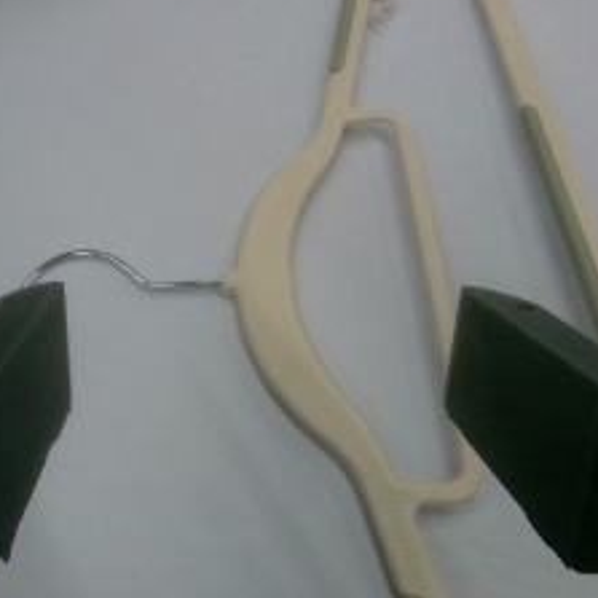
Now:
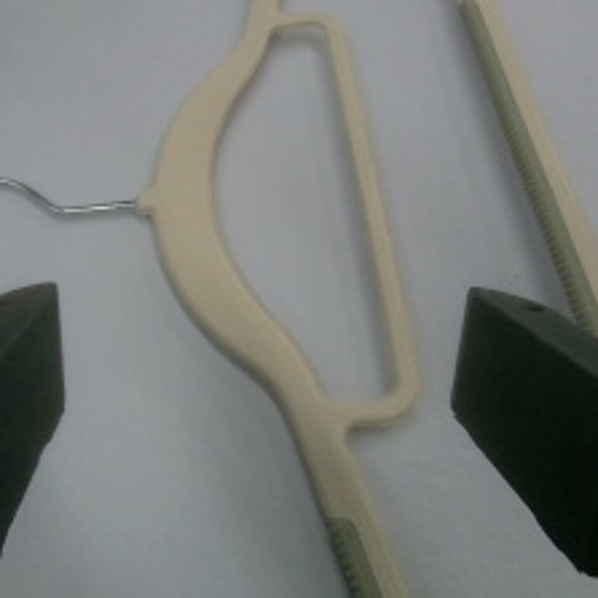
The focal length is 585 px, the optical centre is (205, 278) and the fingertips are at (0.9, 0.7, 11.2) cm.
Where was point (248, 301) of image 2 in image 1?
[325, 384]
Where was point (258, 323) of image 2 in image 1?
[335, 405]
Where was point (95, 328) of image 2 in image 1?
[181, 400]
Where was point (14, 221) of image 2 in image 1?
[106, 292]
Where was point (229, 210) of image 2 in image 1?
[306, 294]
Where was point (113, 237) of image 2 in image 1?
[199, 315]
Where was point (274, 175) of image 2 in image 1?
[348, 262]
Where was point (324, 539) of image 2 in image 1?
out of view
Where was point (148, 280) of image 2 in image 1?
[232, 358]
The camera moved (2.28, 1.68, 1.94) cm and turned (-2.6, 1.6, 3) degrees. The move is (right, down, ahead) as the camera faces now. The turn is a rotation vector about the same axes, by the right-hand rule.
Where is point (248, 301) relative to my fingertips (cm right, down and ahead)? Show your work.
Match in image 1: (325, 384)
Lens distortion: small
Corrected for the turn = (325, 384) rotated by (2.6, -1.6, -3) degrees = (312, 350)
Parallax in x = 312 - 248 = 64 px
Pixels from centre = 312 - 205 = 107 px
Depth = (focal length * move right - pixels from centre * move ahead) / parallax = (585 * 2.28 - 107 * 1.94) / 64 = (1333.8 - 207.58) / 64 = 1126.22 / 64 = 17.6 cm
Right of the camera = (x - centre x) * depth / focal length = (248 - 205) * 17.6 / 585 = 1.3 cm
Down from the camera = (y - centre y) * depth / focal length = (301 - 278) * 17.6 / 585 = 0.7 cm
Offset = (right, down, depth) - fingertips = (1.3, 0.7, 17.6) - (0.9, 0.7, 11.2) = (0.4, 0.0, 6.4) cm
Between the fingers? no
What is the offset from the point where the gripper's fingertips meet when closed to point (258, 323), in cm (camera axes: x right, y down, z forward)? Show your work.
Match in image 1: (335, 405)
Lens distortion: small
Corrected for the turn = (335, 405) rotated by (2.6, -1.6, -3) degrees = (323, 370)
Parallax in x = 323 - 258 = 65 px
Pixels from centre = 323 - 205 = 118 px
Depth = (focal length * move right - pixels from centre * move ahead) / parallax = (585 * 2.28 - 118 * 1.94) / 65 = (1333.8 - 228.92) / 65 = 1104.88 / 65 = 17.0 cm
Right of the camera = (x - centre x) * depth / focal length = (258 - 205) * 17.0 / 585 = 1.5 cm
Down from the camera = (y - centre y) * depth / focal length = (323 - 278) * 17.0 / 585 = 1.3 cm
Offset = (right, down, depth) - fingertips = (1.5, 1.3, 17.0) - (0.9, 0.7, 11.2) = (0.6, 0.6, 5.8) cm
Between the fingers? no
